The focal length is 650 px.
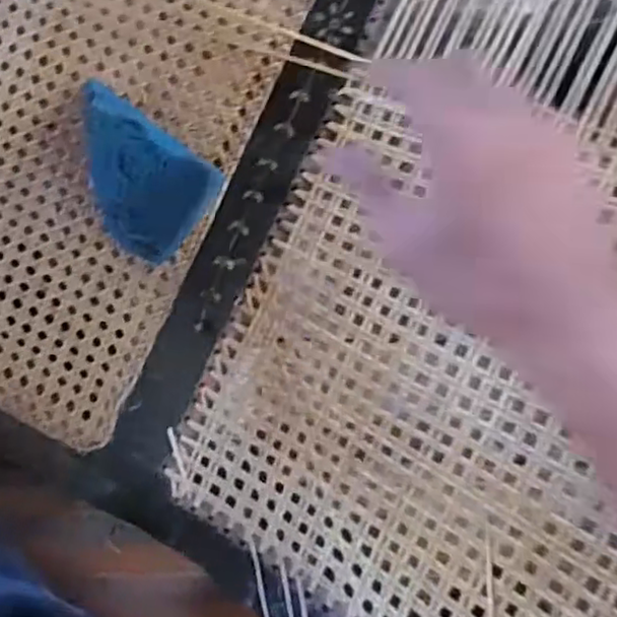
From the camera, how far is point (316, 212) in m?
0.452

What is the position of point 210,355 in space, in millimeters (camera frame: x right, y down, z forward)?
(-73, 30, 468)

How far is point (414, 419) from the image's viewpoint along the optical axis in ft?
1.448

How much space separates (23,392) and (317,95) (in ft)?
0.965

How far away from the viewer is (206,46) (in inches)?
16.73

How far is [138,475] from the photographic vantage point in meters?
0.482

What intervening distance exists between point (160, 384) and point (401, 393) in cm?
15.8

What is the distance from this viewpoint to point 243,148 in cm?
44.3

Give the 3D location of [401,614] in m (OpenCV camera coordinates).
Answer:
(0.042, 0.169, 0.449)

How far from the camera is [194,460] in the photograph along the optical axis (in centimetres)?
47.9

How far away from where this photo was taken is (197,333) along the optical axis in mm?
465

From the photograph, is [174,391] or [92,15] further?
[174,391]

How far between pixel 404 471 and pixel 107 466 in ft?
0.661

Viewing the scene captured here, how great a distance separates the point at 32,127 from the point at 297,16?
201mm

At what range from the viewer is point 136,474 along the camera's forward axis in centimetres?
48.2

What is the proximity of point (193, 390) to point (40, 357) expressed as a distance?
111 mm

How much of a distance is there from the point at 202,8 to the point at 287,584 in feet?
1.262

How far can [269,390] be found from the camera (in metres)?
0.467

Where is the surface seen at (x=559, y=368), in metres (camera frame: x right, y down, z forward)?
(0.100, 0.020, 0.329)
